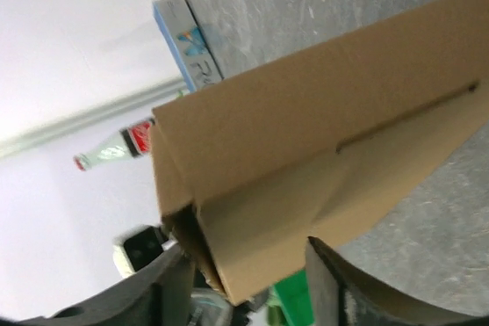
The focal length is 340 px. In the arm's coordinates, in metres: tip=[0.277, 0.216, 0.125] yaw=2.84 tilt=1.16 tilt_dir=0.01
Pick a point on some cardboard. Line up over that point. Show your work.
Cardboard: pixel (305, 146)
Spot straight below the gripper: (450, 156)
Gap right in the image ≈ -0.004 m
Gap up in the image ≈ 0.060 m
Image right, in the arm's axes = (cos(yaw), sin(yaw)) = (cos(2.84), sin(2.84)) = (-0.955, 0.297)
Image up, in the arm's axes = (-sin(yaw), cos(yaw)) = (-0.297, -0.955)
Move = gap right · image right + gap up · image up = -0.004 · (-0.955, 0.297) + 0.060 · (-0.297, -0.955) = (-0.014, -0.058) m
Goal = tip + move = (0.277, 0.216) + (-0.014, -0.058) = (0.263, 0.158) m
Length of the move = √((-0.014)² + (-0.058)²) = 0.060 m
Lined up to begin with (within 0.02 m)? 0.060 ≥ 0.02, so no
